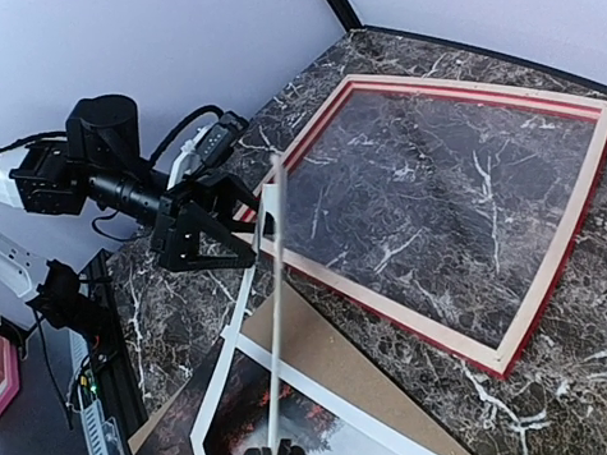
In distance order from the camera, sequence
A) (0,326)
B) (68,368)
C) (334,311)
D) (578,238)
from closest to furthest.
(578,238), (334,311), (68,368), (0,326)

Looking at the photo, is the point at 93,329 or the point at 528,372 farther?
the point at 93,329

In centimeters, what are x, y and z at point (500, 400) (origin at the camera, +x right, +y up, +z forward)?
(17.0, -14.5, 32.8)

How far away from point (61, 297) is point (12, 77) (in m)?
0.39

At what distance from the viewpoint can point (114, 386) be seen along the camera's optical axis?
584 mm

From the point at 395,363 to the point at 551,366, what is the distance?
0.487ft

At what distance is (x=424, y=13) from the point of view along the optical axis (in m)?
0.68

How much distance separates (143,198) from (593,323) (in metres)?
0.44

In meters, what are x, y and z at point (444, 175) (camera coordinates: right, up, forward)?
(0.168, 0.062, 0.503)

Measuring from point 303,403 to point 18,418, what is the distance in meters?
0.64

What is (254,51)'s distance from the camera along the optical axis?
822mm

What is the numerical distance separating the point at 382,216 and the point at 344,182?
9.3cm

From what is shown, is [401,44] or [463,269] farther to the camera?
[401,44]

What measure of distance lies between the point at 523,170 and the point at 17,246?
0.69 meters

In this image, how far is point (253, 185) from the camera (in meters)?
0.69

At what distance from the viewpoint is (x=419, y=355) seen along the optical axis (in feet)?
1.29

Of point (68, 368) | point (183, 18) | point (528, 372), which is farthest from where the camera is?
point (183, 18)

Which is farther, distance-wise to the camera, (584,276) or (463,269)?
(463,269)

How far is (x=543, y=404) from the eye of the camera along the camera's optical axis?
0.31 m

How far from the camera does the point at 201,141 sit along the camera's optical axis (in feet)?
1.29

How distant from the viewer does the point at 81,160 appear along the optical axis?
40.7cm

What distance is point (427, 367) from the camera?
0.38 metres

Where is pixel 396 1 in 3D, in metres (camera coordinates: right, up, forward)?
(0.174, 0.408, 0.713)
